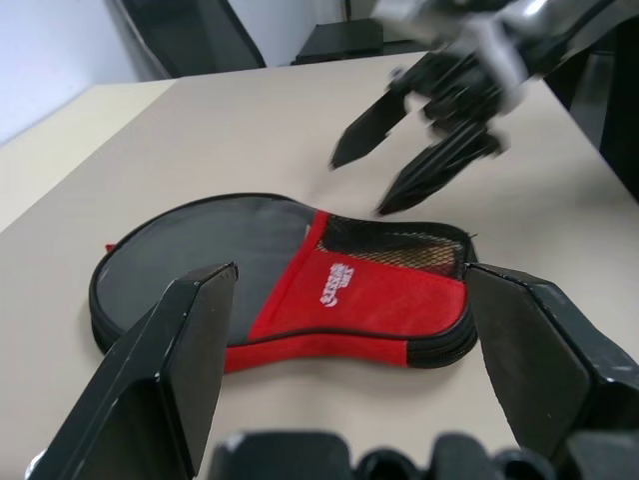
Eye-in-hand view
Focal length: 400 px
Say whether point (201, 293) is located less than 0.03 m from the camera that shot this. no
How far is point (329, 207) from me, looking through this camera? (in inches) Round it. 14
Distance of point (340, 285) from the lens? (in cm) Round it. 25
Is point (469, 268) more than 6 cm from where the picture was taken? yes
